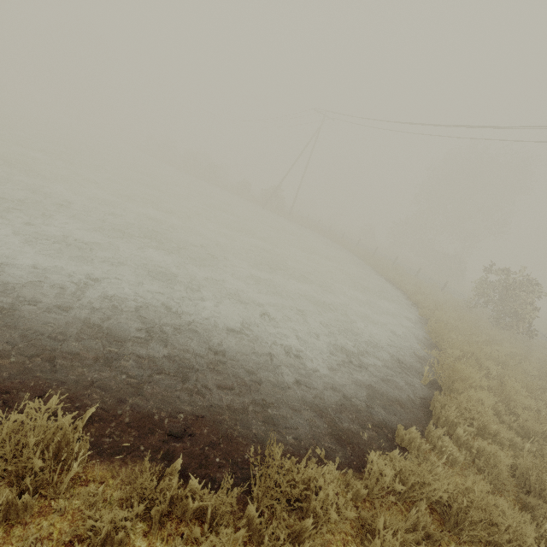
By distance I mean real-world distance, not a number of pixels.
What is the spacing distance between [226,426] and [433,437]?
11.2 feet

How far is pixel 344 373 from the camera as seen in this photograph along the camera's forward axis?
571 cm

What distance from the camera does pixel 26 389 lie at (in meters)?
2.87

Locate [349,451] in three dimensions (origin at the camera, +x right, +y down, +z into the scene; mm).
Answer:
(1055, 2457, 3771)

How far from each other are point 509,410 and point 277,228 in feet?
61.6

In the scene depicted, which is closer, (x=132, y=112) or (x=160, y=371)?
(x=160, y=371)

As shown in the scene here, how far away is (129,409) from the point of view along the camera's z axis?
10.2ft

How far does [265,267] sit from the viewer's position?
11.0 metres

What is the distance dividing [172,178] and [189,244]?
21.5m

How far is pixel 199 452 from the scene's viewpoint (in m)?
2.96

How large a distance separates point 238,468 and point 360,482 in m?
1.37

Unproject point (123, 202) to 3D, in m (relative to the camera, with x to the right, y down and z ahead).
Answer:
(-6.63, -3.15, 12.09)

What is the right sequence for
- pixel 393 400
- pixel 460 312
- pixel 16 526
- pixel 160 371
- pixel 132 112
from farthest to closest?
pixel 132 112, pixel 460 312, pixel 393 400, pixel 160 371, pixel 16 526

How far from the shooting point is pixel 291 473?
2.80m

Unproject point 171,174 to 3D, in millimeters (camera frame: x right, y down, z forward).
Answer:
(-11390, -11009, 30500)

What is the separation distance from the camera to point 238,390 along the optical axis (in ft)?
13.3

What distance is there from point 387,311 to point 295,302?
5275mm

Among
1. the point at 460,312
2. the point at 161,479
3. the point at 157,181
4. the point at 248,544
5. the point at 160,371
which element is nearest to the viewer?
the point at 248,544

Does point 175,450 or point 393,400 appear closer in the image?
point 175,450

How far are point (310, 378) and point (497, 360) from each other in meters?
7.87

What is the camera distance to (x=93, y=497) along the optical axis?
2.18 m

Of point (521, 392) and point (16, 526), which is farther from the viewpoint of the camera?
point (521, 392)
